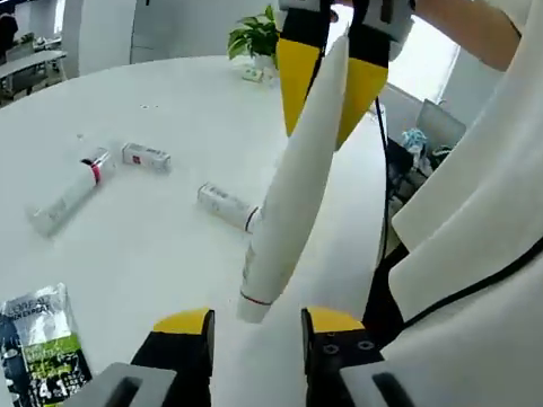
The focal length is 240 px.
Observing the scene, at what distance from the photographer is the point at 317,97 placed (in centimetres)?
8.4

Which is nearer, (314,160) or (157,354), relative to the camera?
(157,354)

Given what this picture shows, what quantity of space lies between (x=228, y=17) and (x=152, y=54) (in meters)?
1.241

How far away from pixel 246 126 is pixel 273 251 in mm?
487

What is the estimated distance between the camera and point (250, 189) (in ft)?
1.249

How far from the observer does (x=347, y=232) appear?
36.9 cm

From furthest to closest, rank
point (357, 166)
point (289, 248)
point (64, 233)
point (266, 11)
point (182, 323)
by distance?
1. point (266, 11)
2. point (357, 166)
3. point (64, 233)
4. point (289, 248)
5. point (182, 323)

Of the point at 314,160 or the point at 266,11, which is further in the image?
the point at 266,11

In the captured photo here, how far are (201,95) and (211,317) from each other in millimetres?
707

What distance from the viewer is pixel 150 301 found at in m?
0.207

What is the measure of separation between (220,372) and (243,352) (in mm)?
31

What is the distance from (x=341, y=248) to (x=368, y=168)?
0.318m

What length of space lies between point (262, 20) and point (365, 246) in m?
1.136

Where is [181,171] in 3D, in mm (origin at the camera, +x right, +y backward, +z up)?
(-147, -368, 52)

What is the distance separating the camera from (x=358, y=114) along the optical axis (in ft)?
0.329

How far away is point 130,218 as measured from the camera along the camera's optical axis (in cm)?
27.3

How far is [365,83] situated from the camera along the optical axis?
0.311 feet

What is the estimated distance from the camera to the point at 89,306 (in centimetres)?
17.5

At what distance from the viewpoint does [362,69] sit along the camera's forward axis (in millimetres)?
93

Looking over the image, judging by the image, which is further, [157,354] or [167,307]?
[167,307]

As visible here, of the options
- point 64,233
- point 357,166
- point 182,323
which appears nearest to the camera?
point 182,323

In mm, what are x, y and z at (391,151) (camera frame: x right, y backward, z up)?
(673, -1195, 286)

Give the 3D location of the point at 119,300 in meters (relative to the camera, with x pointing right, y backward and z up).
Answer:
(-0.154, -0.194, -0.101)
